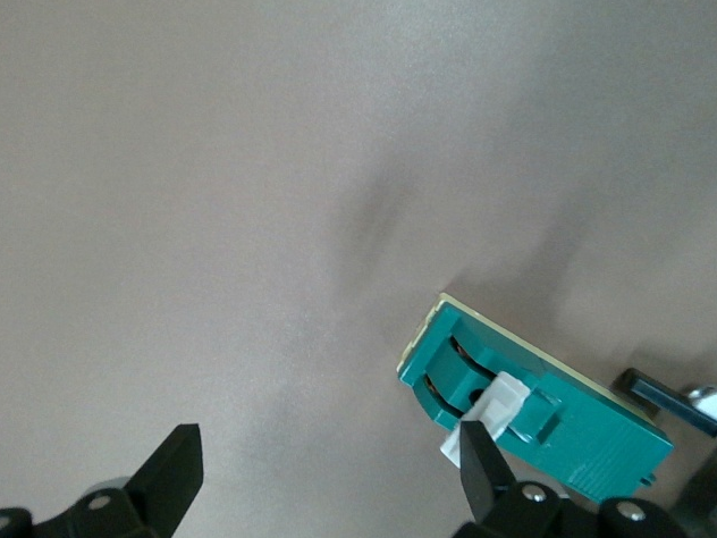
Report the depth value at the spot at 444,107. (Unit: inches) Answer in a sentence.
The spot at 444,107 appears at a camera distance of 8.0 inches.
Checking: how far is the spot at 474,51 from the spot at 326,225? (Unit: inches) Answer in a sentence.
The 3D distance between the spot at 474,51 and the spot at 326,225 comes to 4.2 inches.
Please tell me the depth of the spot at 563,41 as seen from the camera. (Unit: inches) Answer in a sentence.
The range from the camera to the spot at 563,41 is 7.6 inches.
